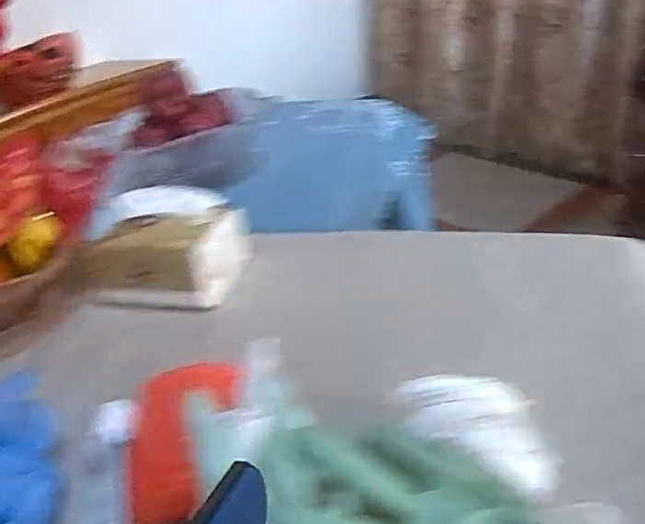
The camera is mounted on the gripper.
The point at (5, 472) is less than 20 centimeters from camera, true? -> No
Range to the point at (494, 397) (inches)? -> I'd say 10.6 inches.
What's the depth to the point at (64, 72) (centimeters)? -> It's about 126.1 centimeters away.
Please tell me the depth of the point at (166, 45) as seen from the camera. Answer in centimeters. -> The depth is 185.4 centimeters.
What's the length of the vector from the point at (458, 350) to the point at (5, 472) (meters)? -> Estimated: 0.303 meters.
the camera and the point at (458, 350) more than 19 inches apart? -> No
